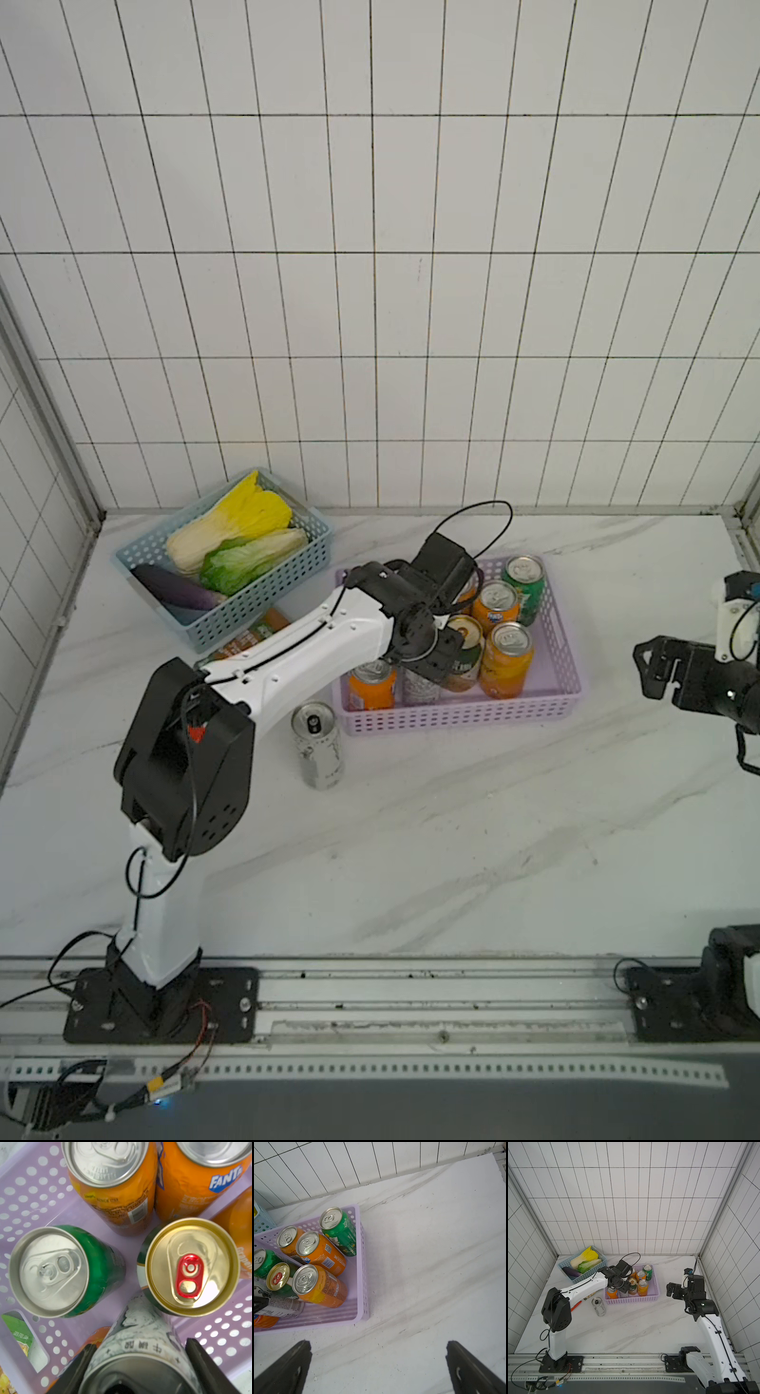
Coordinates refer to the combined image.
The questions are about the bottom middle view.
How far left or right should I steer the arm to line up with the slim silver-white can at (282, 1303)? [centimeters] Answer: Just about 21.5 centimeters to the left.
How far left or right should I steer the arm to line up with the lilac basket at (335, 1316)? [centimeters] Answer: Just about 10.7 centimeters to the left.
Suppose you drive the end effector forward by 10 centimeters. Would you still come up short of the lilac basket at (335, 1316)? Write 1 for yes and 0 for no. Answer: 1
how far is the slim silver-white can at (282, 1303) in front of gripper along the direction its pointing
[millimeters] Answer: 183 millimeters in the pointing direction.
